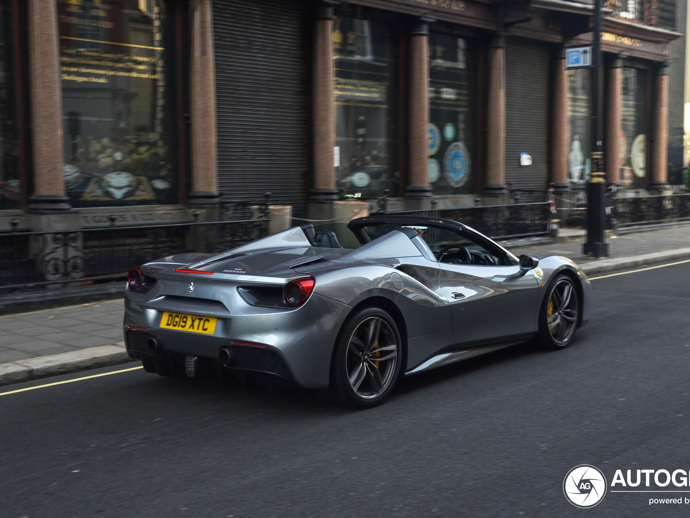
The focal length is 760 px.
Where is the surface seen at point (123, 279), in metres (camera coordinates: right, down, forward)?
(-3.17, 0.29, 10.89)

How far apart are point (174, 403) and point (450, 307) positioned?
2197 millimetres

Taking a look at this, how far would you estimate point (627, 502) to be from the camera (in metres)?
3.69

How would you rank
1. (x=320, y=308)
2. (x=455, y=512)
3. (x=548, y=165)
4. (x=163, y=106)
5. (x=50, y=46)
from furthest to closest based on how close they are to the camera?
(x=548, y=165), (x=163, y=106), (x=50, y=46), (x=320, y=308), (x=455, y=512)

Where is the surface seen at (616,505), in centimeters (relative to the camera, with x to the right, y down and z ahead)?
(132, 120, 366)

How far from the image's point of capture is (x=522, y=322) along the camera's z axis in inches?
262

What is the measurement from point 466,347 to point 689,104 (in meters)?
38.1

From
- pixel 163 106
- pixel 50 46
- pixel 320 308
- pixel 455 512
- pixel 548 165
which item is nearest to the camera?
pixel 455 512

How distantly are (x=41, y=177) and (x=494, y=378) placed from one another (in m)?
7.61

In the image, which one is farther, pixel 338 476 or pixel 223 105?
pixel 223 105

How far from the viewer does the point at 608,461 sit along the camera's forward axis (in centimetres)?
418

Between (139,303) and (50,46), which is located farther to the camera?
(50,46)

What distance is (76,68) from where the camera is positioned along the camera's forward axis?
39.4 ft

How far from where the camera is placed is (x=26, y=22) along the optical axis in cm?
1115

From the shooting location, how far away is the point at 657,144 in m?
26.2

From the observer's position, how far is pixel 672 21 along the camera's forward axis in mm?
26639

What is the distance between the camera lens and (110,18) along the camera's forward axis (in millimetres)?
12432

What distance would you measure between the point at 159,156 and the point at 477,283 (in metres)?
8.53

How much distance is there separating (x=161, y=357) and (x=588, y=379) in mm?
3304

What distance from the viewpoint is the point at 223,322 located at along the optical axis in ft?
16.3

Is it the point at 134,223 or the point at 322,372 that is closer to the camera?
the point at 322,372

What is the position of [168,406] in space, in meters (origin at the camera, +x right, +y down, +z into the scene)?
(-1.27, 1.06, 5.47)

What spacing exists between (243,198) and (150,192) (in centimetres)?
191
